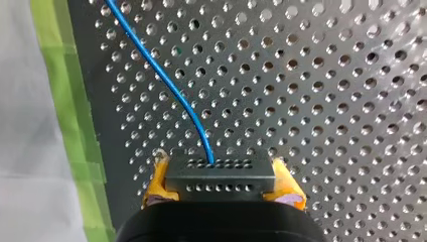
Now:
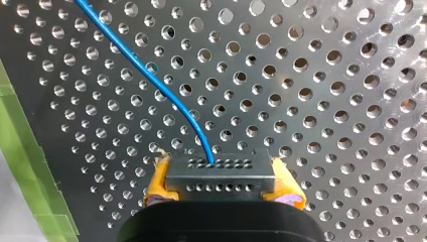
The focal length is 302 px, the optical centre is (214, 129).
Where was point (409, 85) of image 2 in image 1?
[398, 90]
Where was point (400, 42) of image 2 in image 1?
[396, 56]
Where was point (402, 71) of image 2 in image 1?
[394, 78]
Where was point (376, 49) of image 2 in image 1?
[377, 59]
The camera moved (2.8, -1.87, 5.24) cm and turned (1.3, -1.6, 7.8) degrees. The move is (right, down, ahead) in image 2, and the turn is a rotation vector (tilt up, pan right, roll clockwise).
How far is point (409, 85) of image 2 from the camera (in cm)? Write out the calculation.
In image 1: (398, 90)
Lens distortion: small
Corrected for the turn = (398, 90) rotated by (-1.3, 1.6, -7.8) degrees = (402, 71)
Parallax in y = 71 - 85 = -14 px
Pixels from centre = 71 - 129 = -58 px
Depth = (focal length × move down - pixels from centre × move ahead) / parallax = (302 × (-1.87) - (-58) × 5.24) / (-14) = (-564.74 - (-303.92)) / (-14) = -260.82 / (-14) = 18.6 cm
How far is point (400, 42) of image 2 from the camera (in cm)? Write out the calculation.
In image 1: (396, 56)
Lens distortion: small
Corrected for the turn = (396, 56) rotated by (-1.3, 1.6, -7.8) degrees = (395, 37)
Parallax in x = 395 - 400 = -5 px, too small to triangulate
Estimated depth ≈ 18.4 cm
